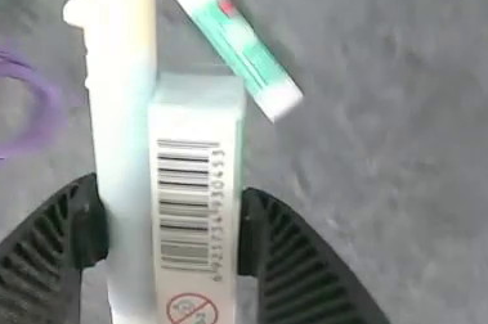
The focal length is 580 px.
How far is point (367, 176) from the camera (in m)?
0.282
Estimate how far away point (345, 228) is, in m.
0.279
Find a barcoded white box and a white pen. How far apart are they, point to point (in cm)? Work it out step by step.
Barcoded white box: pixel (197, 210), depth ~ 11.7 cm
White pen: pixel (111, 57), depth ~ 10.9 cm
Difference in the image plane ~ 3.4 cm
Depth difference = 11.7 - 10.9 = 0.8 cm
Distance = sqrt(difference in the image plane**2 + depth difference**2) = sqrt(3.4**2 + 0.8**2) = 3.5 cm
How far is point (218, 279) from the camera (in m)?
0.124
